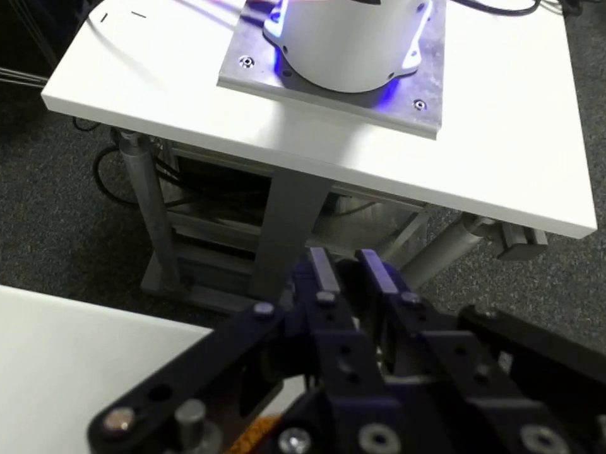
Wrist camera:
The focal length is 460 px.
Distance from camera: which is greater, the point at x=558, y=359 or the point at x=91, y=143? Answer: The point at x=91, y=143
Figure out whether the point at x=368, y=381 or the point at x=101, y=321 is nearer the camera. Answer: The point at x=368, y=381
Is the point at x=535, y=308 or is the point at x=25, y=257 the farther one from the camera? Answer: The point at x=535, y=308
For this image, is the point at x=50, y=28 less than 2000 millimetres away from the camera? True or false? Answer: True
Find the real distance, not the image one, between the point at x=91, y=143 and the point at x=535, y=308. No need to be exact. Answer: 1335 millimetres
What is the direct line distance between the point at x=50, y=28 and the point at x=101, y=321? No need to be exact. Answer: 1245 millimetres
